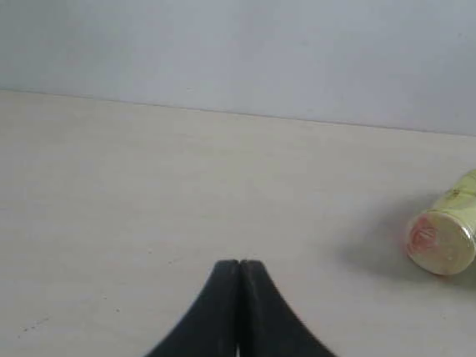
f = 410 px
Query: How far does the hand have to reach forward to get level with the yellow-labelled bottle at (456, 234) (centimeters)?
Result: about 23.4 cm
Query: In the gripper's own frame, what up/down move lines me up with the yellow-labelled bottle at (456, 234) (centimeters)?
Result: 10.5 cm down
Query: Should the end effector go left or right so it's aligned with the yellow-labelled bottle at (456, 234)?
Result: right
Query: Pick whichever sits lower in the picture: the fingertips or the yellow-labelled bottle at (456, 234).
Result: the fingertips
